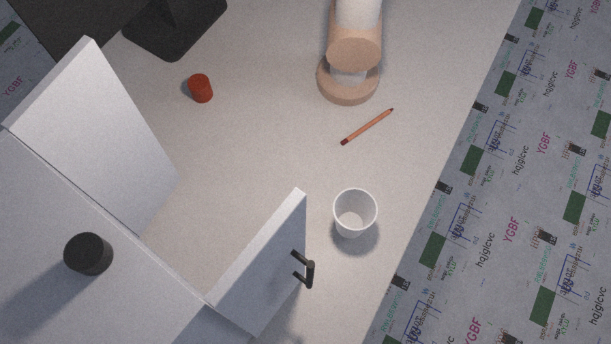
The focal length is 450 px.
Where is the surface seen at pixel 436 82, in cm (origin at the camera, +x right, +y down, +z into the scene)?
(29.6, -20.1, 102.1)

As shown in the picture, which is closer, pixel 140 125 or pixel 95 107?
pixel 95 107

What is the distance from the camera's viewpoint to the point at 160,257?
84.9 centimetres

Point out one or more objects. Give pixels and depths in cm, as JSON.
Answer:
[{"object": "pen", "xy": [366, 126], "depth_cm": 96.4}, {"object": "cup", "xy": [354, 211], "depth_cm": 89.0}, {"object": "cylinder", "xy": [88, 254], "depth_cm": 40.6}]

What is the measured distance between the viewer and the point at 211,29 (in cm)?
107.7

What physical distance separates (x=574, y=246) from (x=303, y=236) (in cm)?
138.7

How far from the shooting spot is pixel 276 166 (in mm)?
936

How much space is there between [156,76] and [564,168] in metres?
1.489

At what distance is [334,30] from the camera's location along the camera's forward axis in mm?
833

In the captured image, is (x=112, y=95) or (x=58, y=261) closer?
(x=58, y=261)

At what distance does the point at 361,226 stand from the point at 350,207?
0.141 feet

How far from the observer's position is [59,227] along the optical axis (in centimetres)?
44.0

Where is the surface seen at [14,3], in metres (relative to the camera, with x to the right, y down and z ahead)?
(-0.462, -0.267, 0.719)

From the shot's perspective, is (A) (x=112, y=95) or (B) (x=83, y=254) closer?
(B) (x=83, y=254)

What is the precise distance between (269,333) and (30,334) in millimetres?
466

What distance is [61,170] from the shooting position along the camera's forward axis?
586 mm

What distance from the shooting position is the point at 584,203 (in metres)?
1.648

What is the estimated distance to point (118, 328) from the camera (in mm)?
403
